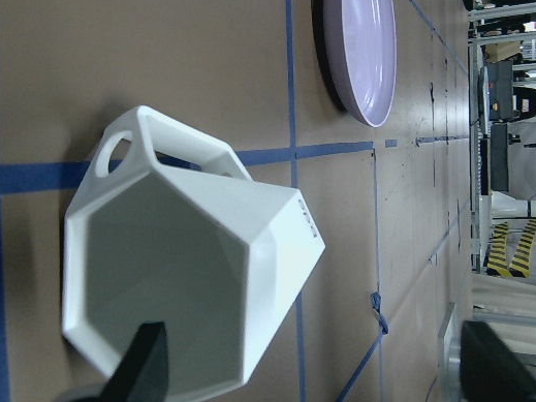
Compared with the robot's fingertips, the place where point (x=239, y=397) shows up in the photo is lower.
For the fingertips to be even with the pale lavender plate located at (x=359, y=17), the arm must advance 368 mm.
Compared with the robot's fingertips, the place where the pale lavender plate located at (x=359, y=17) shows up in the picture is higher.
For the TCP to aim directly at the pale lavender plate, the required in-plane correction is 74 mm to the right and 168 mm up.
